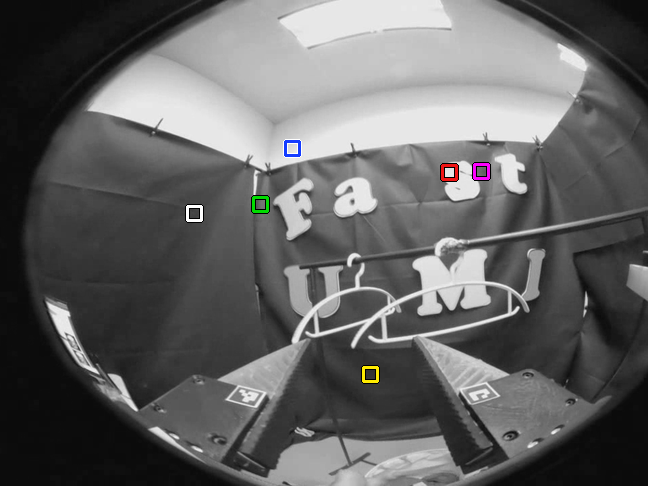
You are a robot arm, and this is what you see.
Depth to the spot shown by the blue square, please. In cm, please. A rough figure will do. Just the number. 191
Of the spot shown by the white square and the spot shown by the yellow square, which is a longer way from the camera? spot shown by the white square
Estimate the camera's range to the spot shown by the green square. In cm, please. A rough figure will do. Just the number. 123
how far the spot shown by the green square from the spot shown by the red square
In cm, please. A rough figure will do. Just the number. 104
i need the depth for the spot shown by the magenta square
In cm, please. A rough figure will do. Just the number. 76
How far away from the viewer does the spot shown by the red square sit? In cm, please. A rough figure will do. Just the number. 83
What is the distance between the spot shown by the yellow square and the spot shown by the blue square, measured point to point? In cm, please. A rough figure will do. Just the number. 209
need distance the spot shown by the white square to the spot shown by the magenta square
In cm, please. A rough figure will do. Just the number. 137
